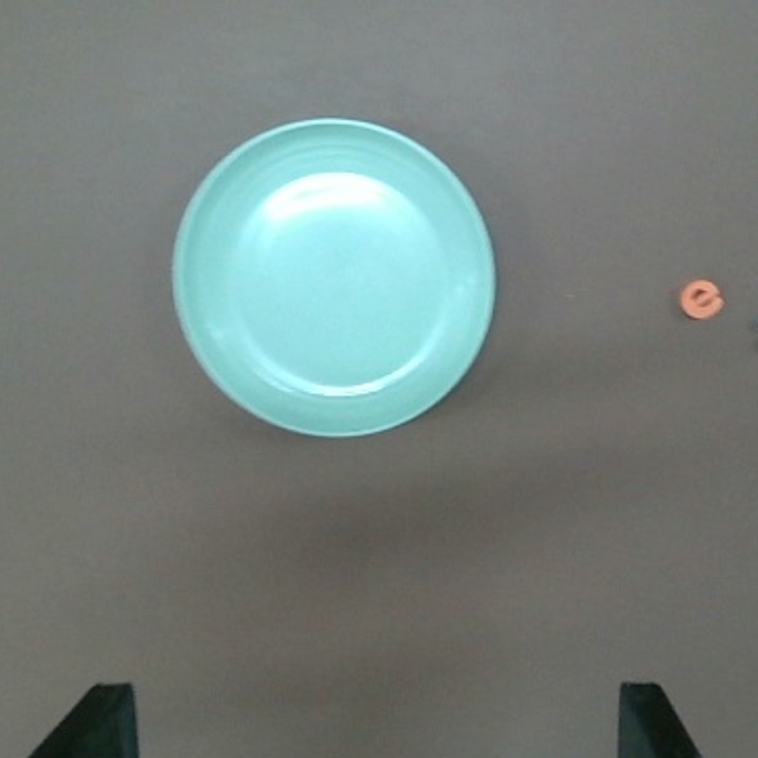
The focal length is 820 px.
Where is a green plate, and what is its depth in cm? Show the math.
Position in the image: (335, 281)
Edge pixels: (219, 163), (448, 392)
Span in pixels = √((448 - 219)² + (392 - 163)²) = 324 px
Actual span ≈ 20.0 cm
Depth = focal length × actual span / span in pixels = 820 × 20.0 / 324 = 50.6 cm
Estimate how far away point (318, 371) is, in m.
0.538
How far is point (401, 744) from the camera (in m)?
0.609
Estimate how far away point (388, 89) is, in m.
0.510
